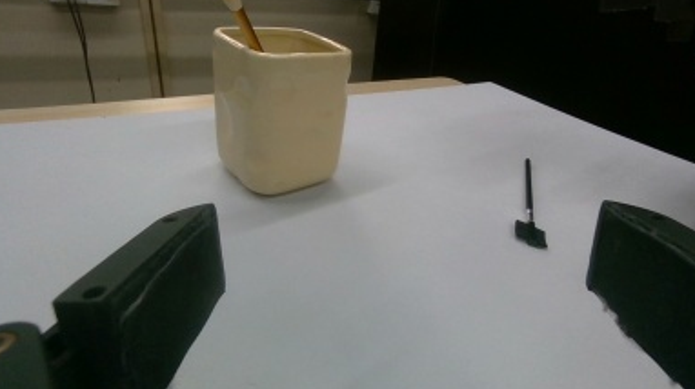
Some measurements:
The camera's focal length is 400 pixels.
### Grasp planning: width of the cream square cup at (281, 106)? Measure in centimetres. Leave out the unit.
9.8

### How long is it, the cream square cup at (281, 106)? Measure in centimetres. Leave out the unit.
13.7

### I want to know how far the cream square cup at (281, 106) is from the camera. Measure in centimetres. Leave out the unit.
26.4

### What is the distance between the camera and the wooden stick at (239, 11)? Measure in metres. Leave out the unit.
0.237

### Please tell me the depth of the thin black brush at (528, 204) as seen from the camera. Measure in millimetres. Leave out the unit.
351

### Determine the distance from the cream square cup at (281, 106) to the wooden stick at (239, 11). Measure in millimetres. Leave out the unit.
61

